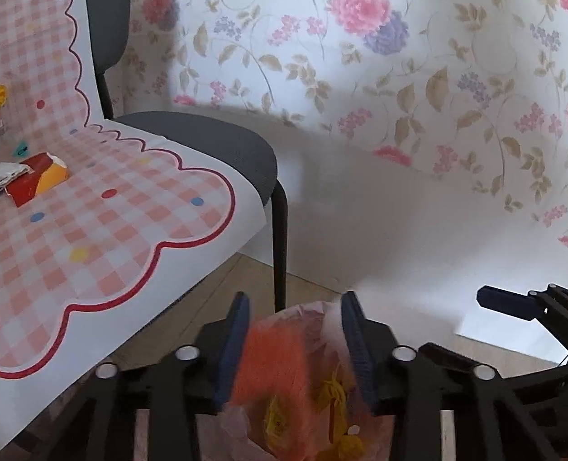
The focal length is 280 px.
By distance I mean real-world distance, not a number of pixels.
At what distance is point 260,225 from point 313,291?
21.63 inches

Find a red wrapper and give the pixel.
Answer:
(35, 183)

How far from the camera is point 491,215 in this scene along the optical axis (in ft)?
1.526

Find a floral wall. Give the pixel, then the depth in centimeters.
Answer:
(427,59), 37.0 centimeters

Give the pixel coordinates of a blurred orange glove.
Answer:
(273, 380)

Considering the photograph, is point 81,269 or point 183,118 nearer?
point 81,269

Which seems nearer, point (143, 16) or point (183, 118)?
point (183, 118)

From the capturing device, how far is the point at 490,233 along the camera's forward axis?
485 mm

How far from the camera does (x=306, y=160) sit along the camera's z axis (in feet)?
1.890

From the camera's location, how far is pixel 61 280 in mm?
132

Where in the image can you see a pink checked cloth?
(65, 262)

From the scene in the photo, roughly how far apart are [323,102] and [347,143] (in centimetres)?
9.3

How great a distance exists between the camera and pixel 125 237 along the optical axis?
171mm

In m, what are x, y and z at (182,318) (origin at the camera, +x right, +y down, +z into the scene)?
(-0.245, 0.212, 0.620)

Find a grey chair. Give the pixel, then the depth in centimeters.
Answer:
(210, 140), 29.3 centimeters

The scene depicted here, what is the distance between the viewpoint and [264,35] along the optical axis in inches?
17.81

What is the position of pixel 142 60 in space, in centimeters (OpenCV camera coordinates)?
(-38.3, -45.3, 57.6)

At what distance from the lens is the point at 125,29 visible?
0.337 m

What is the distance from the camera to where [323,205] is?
621 millimetres

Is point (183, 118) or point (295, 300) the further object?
point (295, 300)

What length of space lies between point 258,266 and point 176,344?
1.071 feet

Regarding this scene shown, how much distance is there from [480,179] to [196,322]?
0.697 metres
